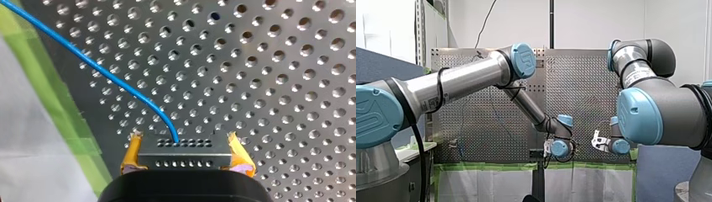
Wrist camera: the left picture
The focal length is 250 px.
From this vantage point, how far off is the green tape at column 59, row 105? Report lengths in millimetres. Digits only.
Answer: 276
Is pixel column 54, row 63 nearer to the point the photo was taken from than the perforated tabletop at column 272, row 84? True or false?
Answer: False
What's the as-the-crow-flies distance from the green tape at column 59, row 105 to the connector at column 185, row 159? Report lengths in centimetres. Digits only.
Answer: 21.5
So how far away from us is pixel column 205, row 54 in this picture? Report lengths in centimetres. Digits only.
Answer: 20.8
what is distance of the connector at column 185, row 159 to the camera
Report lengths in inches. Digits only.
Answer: 4.3
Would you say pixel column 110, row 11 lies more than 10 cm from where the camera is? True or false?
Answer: True
